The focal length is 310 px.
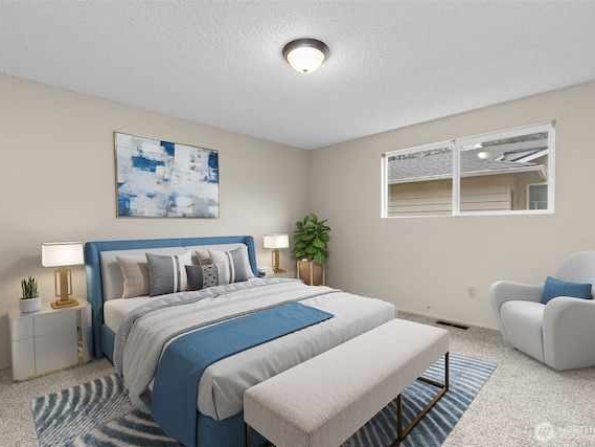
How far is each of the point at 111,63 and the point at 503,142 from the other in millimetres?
4200

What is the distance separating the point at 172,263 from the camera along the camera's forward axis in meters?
3.23

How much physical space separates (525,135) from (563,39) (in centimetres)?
143

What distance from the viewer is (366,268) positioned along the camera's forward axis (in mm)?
4912

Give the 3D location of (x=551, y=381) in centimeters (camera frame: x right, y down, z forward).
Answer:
(201, 125, 247)

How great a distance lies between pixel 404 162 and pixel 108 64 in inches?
150

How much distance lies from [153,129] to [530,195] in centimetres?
446

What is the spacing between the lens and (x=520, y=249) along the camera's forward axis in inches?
138

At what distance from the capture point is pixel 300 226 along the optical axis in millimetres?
5254

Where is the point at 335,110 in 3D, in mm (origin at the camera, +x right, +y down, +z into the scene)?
(452, -1359, 3747)

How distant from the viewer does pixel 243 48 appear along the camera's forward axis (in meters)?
2.42

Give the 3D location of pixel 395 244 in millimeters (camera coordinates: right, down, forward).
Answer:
(1441, 307, 4570)

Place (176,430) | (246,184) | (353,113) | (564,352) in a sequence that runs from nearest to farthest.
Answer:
(176,430) → (564,352) → (353,113) → (246,184)

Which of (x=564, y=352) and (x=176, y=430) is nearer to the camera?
(x=176, y=430)

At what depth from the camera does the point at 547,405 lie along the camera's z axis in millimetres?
2169

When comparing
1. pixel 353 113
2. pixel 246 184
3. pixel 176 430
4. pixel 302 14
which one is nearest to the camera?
pixel 176 430

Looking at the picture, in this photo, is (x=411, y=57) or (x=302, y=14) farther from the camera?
(x=411, y=57)

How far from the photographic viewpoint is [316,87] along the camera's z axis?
10.2ft

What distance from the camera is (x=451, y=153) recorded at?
13.6 feet

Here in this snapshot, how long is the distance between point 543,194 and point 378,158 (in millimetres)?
2084

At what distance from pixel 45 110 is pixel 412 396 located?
13.6ft

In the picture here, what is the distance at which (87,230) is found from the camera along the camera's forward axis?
128 inches

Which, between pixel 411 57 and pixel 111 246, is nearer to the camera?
pixel 411 57
